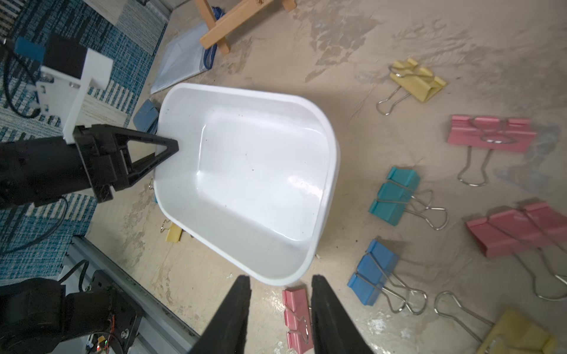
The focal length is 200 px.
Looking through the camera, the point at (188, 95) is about 26.3 centimetres away.
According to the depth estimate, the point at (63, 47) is 19.0 centimetres from the camera.
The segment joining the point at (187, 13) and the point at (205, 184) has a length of 58.0 centimetres.
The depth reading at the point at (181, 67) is 50.2 centimetres.
